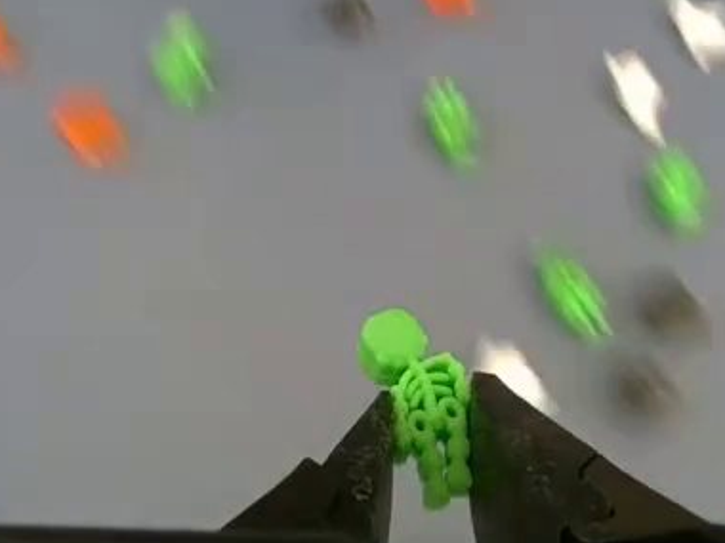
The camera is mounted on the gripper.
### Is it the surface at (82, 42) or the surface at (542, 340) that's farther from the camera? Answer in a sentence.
The surface at (82, 42) is deeper.

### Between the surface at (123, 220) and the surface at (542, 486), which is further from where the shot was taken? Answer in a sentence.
The more distant is the surface at (123, 220).

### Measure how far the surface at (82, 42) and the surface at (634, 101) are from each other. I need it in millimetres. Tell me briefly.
Somewhere around 255 mm.

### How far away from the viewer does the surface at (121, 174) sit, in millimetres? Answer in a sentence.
It's about 256 mm away.

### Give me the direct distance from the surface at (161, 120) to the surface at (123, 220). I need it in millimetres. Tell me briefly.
Somewhere around 51 mm.

